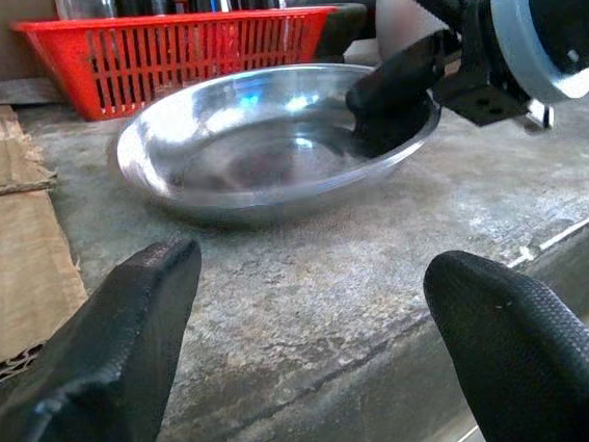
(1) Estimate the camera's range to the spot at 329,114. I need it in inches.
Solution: It's roughly 11.1 in from the lens.
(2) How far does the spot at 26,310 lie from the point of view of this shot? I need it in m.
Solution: 0.126 m from the camera.
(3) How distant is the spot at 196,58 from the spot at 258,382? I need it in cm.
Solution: Just about 36.2 cm.
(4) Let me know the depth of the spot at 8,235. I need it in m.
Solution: The camera is 0.171 m from the spot at 8,235.
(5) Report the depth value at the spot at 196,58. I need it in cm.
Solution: It's 40.4 cm away.
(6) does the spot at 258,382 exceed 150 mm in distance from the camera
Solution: No.
